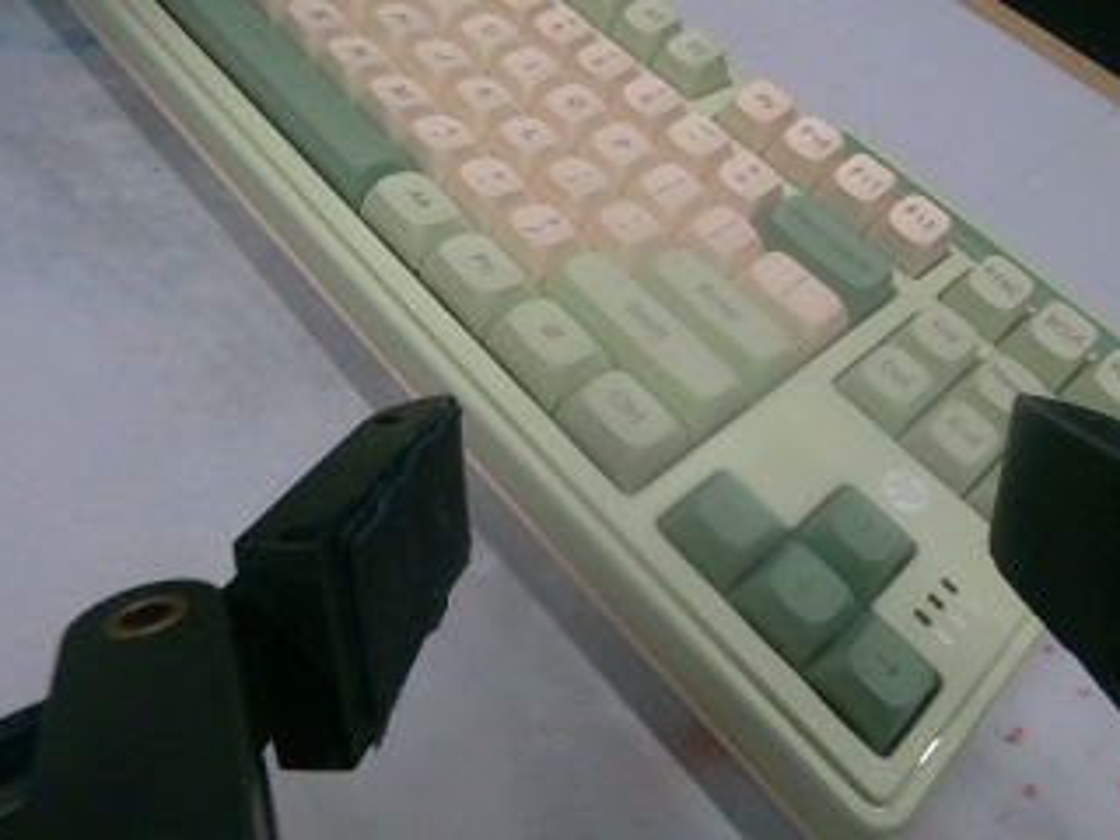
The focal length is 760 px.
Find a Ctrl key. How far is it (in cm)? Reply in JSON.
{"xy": [628, 432], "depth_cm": 14.8}
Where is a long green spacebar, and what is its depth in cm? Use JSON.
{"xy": [302, 103], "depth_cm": 18.2}
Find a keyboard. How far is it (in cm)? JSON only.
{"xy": [736, 337], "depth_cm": 16.8}
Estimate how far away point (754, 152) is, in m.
0.215
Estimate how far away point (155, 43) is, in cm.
19.4
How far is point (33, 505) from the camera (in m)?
0.139
